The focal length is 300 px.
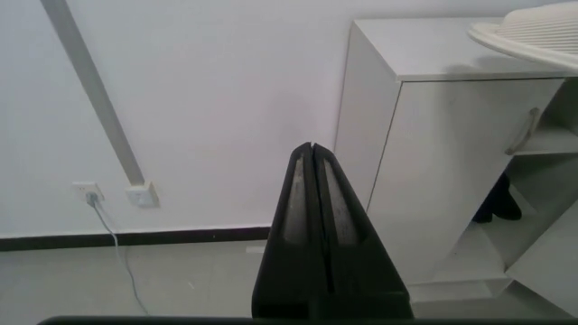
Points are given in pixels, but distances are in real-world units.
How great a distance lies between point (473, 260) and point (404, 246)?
1.106ft

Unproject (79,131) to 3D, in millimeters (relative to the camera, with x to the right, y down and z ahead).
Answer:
(-476, -79, 671)

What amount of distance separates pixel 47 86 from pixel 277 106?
474 mm

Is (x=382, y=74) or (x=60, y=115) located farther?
(x=60, y=115)

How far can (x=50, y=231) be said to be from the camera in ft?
2.932

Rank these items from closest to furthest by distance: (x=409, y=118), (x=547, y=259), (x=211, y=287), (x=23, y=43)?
(x=409, y=118), (x=23, y=43), (x=547, y=259), (x=211, y=287)

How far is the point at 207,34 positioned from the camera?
55.6cm

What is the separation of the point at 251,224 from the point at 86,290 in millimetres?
516

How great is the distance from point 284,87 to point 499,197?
0.576m

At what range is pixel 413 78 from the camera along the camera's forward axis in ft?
1.172

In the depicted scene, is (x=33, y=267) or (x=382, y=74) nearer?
(x=382, y=74)

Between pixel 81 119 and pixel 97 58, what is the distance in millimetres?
161

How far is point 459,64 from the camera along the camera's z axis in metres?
0.376

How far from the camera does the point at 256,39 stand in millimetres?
569

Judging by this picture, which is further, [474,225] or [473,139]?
[474,225]

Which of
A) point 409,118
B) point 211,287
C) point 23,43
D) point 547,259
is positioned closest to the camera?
point 409,118

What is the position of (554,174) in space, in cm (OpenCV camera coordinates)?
(58.9, 2.0, 65.1)

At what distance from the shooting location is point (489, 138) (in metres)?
0.443

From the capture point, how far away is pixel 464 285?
0.879 metres

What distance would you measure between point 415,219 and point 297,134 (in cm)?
32.5

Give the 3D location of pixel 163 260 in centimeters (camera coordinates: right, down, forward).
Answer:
(-39.5, 29.8, 92.8)

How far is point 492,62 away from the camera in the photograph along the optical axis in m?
0.383

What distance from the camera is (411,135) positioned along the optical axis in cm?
41.9
